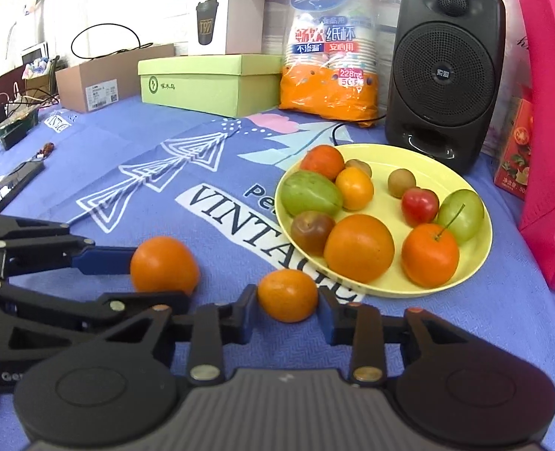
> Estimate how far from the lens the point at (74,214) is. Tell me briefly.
Roughly 0.214 meters.
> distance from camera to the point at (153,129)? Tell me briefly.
Close to 0.358 meters.
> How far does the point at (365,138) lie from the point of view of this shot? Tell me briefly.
0.331 meters from the camera.
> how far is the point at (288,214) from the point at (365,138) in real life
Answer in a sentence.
That's roughly 0.192 meters.
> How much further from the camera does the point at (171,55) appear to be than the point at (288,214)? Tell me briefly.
By about 0.364 meters.
